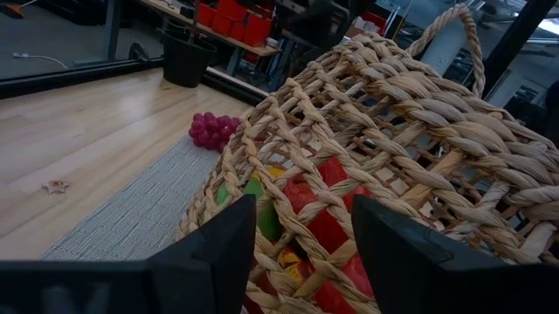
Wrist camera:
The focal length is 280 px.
### What's the distance from my viewpoint to pixel <57, 204>? Use mm. A rough figure will do. Return JSON.
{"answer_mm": 264}

### From the camera's point of view, is pixel <80, 55> or pixel <519, 177> farther away? Return JSON.
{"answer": "pixel <80, 55>"}

### Is pixel <327, 257> more distant from the camera than 47 millimeters? Return JSON.
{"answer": true}

### Need depth of pixel <40, 160> from the camera. Use mm. A rough figure will do. Return JSON.
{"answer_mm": 301}

